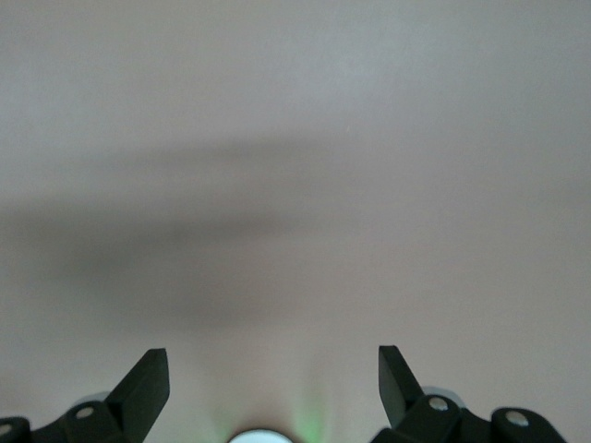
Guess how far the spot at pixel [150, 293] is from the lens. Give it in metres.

0.582 m

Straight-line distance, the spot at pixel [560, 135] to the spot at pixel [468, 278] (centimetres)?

24.4 cm

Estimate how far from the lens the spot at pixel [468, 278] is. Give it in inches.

22.5 in

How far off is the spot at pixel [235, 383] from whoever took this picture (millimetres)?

640 mm

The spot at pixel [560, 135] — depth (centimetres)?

49.9 cm

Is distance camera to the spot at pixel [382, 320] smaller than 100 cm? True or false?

true

